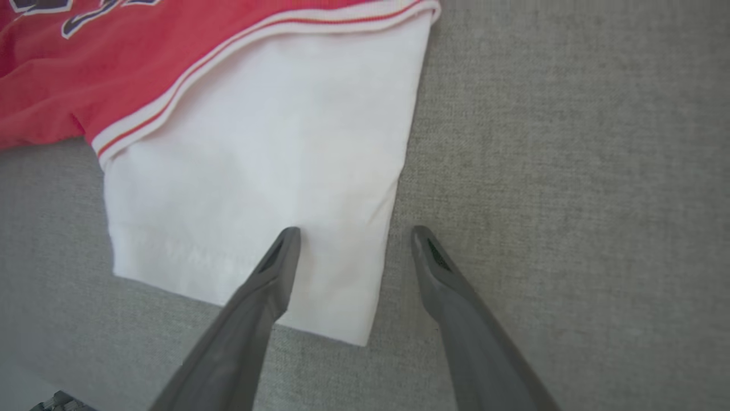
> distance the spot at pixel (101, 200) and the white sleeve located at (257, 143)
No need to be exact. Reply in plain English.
distance from the spot at pixel (101, 200) to the white sleeve located at (257, 143) is roughly 95 mm
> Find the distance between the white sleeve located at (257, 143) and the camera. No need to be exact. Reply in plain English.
From the viewpoint of this photo, the white sleeve located at (257, 143) is 111 mm away.
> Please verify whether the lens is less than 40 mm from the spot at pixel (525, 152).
No.
